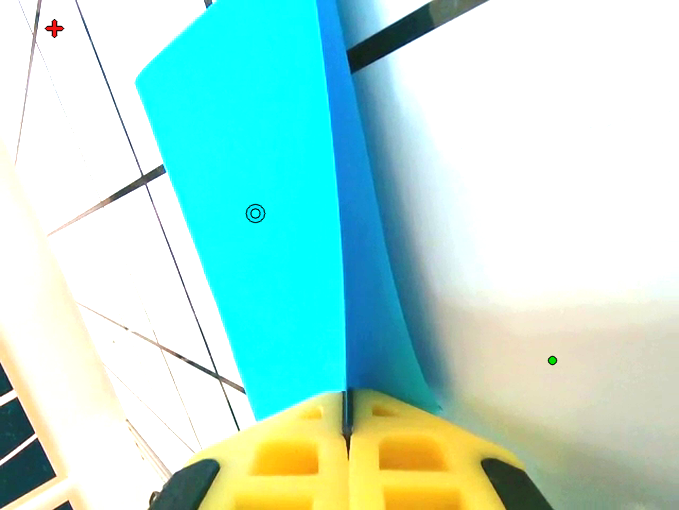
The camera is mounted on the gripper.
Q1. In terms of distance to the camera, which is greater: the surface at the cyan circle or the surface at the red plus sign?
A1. surface at the red plus sign

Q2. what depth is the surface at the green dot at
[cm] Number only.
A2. 6.8

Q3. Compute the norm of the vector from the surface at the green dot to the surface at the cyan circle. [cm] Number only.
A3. 7.8

